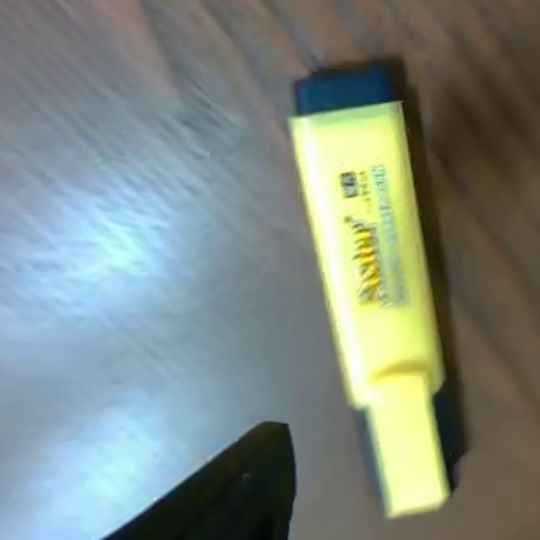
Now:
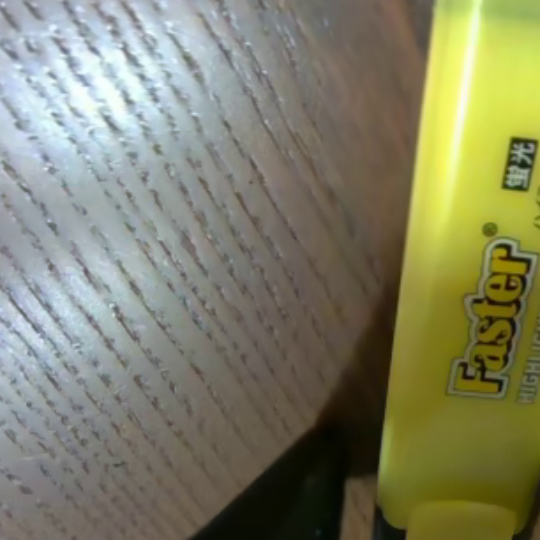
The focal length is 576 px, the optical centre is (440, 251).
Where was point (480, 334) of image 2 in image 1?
[363, 274]
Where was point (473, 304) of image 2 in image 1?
[353, 259]
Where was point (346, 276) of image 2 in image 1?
[298, 275]
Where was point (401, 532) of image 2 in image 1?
[364, 408]
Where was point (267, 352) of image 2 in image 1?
[269, 332]
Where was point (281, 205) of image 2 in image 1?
[253, 246]
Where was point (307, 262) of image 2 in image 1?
[276, 273]
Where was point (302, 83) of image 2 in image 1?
[246, 182]
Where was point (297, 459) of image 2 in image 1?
on the gripper
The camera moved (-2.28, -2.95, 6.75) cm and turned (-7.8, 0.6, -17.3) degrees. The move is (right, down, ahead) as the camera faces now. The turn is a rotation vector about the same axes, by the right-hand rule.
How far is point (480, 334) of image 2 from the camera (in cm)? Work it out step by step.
In image 1: (363, 274)
Lens distortion: small
Corrected for the turn = (363, 274) rotated by (7.8, -0.6, 17.3) degrees = (365, 171)
Parallax in y = 171 - 334 = -163 px
Pixels from centre = 171 - 251 = -80 px
Depth = (focal length * move down - pixels from centre * move ahead) / parallax = (576 * (-2.95) - (-80) * 6.75) / (-163) = (-1699.2 - (-540)) / (-163) = -1159.2 / (-163) = 7.1 cm
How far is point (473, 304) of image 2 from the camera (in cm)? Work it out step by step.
In image 1: (353, 259)
Lens distortion: small
Corrected for the turn = (353, 259) rotated by (7.8, -0.6, 17.3) degrees = (359, 154)
Parallax in y = 154 - 304 = -150 px
Pixels from centre = 154 - 251 = -97 px
Depth = (focal length * move down - pixels from centre * move ahead) / parallax = (576 * (-2.95) - (-97) * 6.75) / (-150) = (-1699.2 - (-654.75)) / (-150) = -1044.45 / (-150) = 7.0 cm
